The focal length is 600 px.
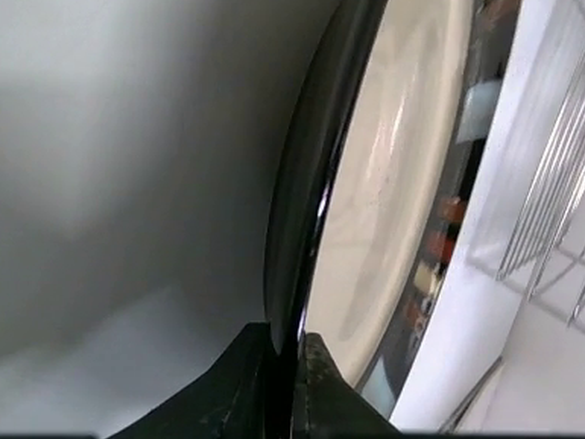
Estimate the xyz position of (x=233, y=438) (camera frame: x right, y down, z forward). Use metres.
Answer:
(-0.008, 0.029, 0.078)

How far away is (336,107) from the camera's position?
121mm

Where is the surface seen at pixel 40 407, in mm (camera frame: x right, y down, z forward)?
(-59, 44, 137)

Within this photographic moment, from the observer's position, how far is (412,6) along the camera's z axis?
181 millimetres

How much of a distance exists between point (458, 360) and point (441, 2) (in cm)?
40.4

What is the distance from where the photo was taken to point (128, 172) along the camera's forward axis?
5.40 inches

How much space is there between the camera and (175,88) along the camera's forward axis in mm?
141

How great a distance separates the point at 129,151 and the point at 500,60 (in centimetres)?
18.1

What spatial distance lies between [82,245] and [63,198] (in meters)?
0.013

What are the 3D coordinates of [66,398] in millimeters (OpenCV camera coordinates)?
(-55, 44, 143)

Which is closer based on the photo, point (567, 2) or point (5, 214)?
point (5, 214)

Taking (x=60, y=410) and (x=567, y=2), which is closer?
(x=60, y=410)

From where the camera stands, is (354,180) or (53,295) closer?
(53,295)

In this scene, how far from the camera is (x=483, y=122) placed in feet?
0.861

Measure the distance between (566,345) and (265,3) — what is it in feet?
2.285

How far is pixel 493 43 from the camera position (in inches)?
9.56

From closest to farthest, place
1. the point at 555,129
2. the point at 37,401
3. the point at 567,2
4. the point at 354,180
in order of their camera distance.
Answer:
the point at 37,401
the point at 354,180
the point at 567,2
the point at 555,129

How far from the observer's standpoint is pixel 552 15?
387 mm

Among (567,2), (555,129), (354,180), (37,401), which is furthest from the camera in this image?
(555,129)

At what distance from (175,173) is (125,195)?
16mm

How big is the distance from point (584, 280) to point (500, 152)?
391 mm

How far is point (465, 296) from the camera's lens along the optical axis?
467 mm

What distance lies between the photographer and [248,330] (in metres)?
0.140
